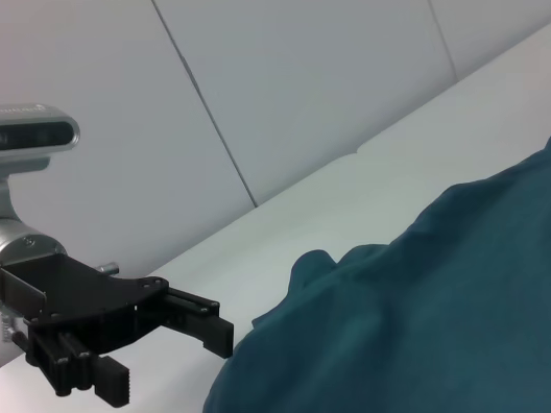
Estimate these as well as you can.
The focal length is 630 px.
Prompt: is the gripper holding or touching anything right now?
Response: no, it looks empty

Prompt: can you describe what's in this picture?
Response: a black robot gripper with a silver camera above it is on the left, next to a bunched teal cloth on a white surface, with pale wall panels behind.

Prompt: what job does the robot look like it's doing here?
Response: probably handling or folding teal cloth

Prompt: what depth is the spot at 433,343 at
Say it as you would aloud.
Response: four hundred thirty-two millimetres

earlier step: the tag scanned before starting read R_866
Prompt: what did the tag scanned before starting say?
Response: R_866

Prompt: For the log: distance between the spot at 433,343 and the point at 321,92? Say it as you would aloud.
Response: five hundred fifty-four millimetres

